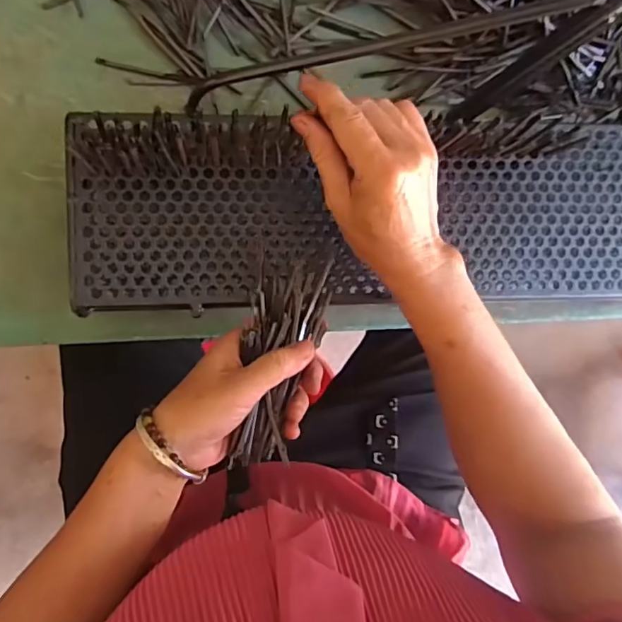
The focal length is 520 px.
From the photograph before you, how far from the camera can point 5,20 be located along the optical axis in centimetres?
42.1

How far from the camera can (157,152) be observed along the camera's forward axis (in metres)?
0.374

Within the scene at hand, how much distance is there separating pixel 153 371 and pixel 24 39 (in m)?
0.322

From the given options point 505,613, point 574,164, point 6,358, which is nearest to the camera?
point 505,613

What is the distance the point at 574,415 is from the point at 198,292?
1226 mm

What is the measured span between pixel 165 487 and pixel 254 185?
225 millimetres

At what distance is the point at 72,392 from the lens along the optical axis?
1.732ft

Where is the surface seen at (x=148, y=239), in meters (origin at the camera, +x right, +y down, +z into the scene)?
(-0.119, -0.052, 0.371)

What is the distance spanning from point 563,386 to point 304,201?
1146mm

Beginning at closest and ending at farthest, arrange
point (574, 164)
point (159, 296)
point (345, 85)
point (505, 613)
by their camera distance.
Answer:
point (505, 613), point (159, 296), point (345, 85), point (574, 164)

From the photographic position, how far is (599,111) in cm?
54.1

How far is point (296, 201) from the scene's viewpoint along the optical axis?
1.299 feet

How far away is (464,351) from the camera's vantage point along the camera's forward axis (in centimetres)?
34.9

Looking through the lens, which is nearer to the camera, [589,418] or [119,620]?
[119,620]

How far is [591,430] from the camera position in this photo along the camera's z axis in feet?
4.373

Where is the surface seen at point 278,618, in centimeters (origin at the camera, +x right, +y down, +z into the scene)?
(-1.8, 16.3, 27.5)

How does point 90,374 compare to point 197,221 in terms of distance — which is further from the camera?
point 90,374

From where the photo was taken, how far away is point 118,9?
0.439 m

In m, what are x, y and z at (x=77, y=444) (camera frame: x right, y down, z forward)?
(-0.246, 0.140, 0.526)

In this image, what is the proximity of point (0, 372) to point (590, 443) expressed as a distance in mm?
1343

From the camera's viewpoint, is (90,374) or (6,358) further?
(6,358)

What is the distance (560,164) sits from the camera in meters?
0.556

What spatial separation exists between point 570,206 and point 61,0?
0.509 metres
